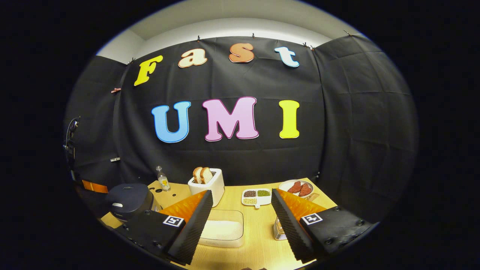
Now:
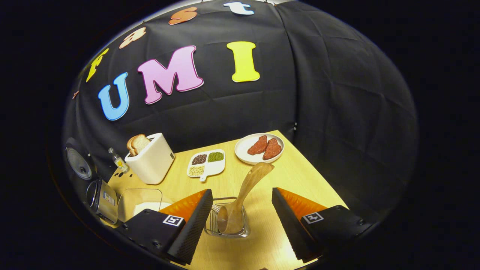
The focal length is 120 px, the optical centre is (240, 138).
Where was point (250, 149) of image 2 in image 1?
[289, 189]
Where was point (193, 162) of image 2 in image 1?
[245, 195]
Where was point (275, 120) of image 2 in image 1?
[304, 170]
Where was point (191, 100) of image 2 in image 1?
[244, 146]
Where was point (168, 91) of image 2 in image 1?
[229, 135]
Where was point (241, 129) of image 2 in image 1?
[278, 175]
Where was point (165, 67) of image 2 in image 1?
[229, 112]
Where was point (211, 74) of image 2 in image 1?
[264, 127]
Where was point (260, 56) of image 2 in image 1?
[301, 115]
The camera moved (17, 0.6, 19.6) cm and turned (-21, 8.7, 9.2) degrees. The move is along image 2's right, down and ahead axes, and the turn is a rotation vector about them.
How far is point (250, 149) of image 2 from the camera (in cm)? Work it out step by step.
Match in image 1: (289, 189)
Lens distortion: too large to triangulate
Depth by eye ≈ 50.4 cm
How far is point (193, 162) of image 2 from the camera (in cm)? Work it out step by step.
Match in image 1: (245, 195)
Lens distortion: too large to triangulate
Depth by eye ≈ 48.2 cm
